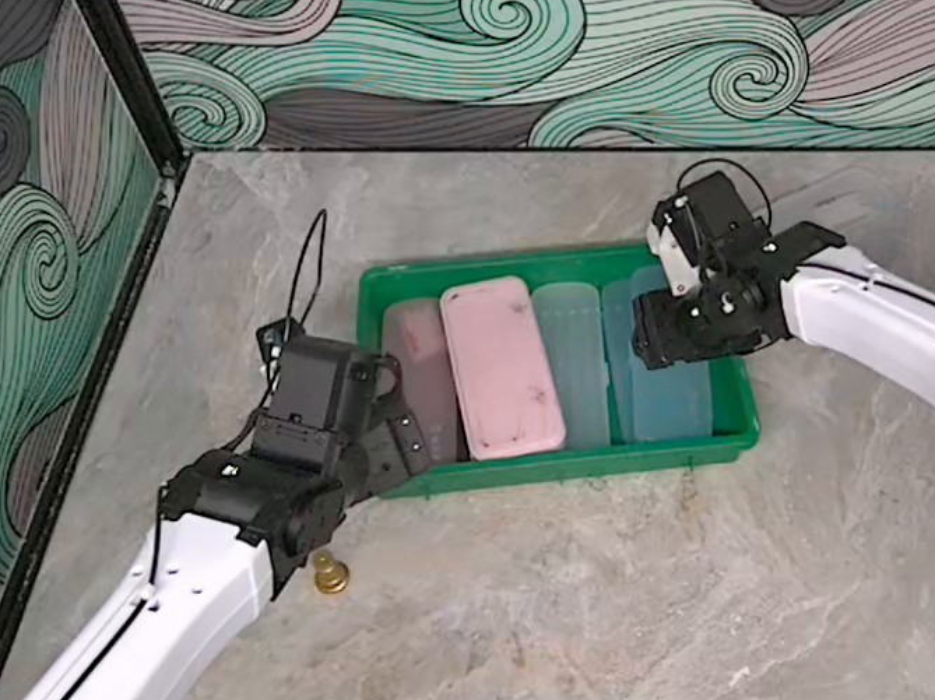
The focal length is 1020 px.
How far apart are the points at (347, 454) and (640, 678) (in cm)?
33.4
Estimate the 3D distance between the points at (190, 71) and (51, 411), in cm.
41.0
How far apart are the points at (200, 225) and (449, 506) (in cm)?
47.5
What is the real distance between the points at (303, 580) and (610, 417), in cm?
31.4
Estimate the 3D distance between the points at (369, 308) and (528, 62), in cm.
35.0
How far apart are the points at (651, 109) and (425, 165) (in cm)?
28.2
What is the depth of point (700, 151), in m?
1.249
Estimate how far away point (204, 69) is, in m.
1.185
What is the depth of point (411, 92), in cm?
122.7
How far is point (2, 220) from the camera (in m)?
0.947
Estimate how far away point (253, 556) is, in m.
0.541
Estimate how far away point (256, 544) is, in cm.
54.6
